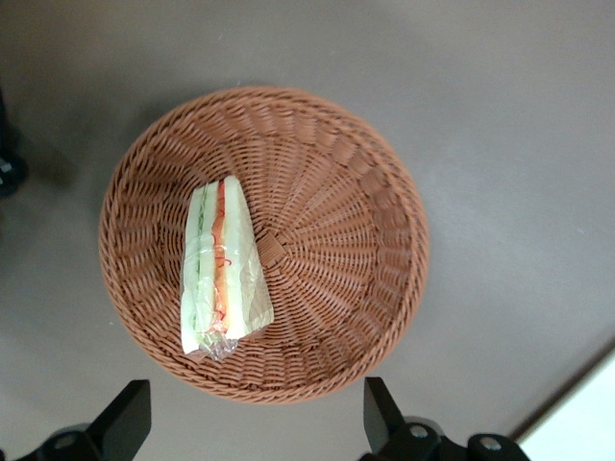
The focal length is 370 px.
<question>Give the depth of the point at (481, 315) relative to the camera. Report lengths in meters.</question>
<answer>It's about 0.397 meters away.</answer>
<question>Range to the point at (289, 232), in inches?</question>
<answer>14.2 inches, roughly.</answer>
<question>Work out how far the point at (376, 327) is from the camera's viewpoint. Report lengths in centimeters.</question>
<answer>About 35.3 centimeters.</answer>
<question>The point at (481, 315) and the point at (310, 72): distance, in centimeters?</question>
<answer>30.4 centimeters</answer>
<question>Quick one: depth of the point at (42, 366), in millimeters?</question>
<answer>That's 421 millimeters.</answer>
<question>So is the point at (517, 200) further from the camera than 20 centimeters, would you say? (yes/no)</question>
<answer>Yes.</answer>
